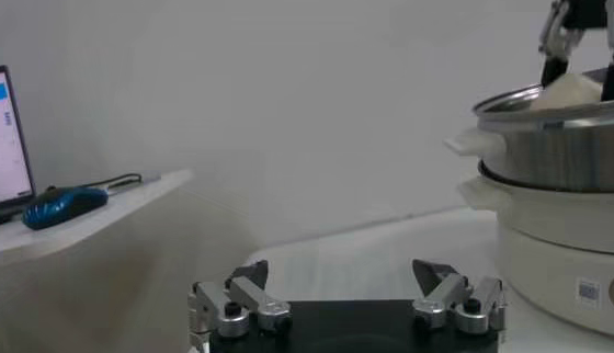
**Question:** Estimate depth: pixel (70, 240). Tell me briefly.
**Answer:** From the viewpoint of this photo, pixel (70, 240) is 14.8 in away.

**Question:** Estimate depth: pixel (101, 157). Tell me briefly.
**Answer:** From the viewpoint of this photo, pixel (101, 157) is 31.1 in away.

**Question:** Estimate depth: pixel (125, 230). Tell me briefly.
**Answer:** From the viewpoint of this photo, pixel (125, 230) is 32.5 in away.

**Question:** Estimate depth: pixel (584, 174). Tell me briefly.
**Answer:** From the viewpoint of this photo, pixel (584, 174) is 11.3 in away.

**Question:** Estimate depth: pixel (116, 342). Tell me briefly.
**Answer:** From the viewpoint of this photo, pixel (116, 342) is 35.4 in away.

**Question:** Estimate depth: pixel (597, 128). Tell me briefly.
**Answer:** From the viewpoint of this photo, pixel (597, 128) is 10.6 in away.

